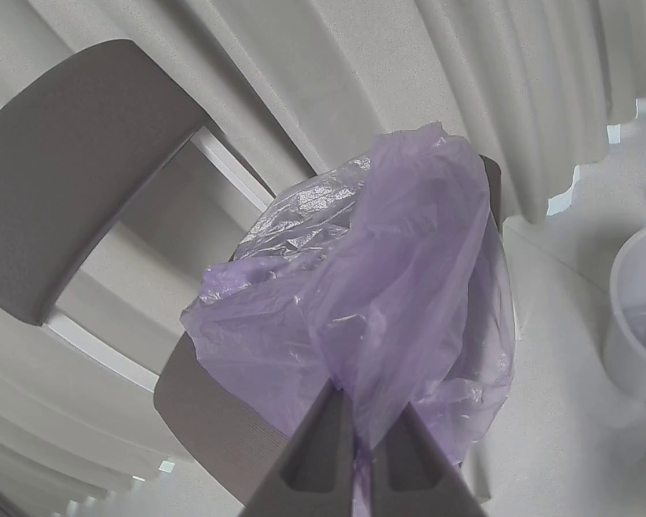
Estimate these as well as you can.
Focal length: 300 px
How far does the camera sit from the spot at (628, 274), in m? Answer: 0.322 metres
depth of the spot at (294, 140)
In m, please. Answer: 0.408 metres
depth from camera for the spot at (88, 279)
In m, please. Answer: 0.506 metres
